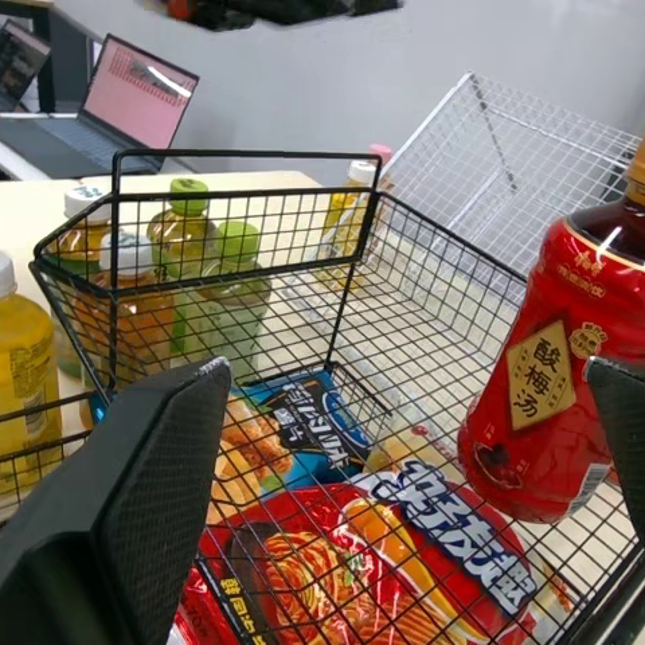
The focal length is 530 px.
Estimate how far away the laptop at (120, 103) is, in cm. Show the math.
Real span ≈ 36.0 cm
Edges: (34, 165), (173, 66)
Apparent span = sqrt((173 - 34)^2 + (165 - 66)^2) = 171 px
Distance from the camera = focal length * real span / apparent span = 530 * 36.0 / 171 = 111.6 cm
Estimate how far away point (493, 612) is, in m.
0.28
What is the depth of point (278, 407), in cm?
37.5
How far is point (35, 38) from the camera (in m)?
1.39
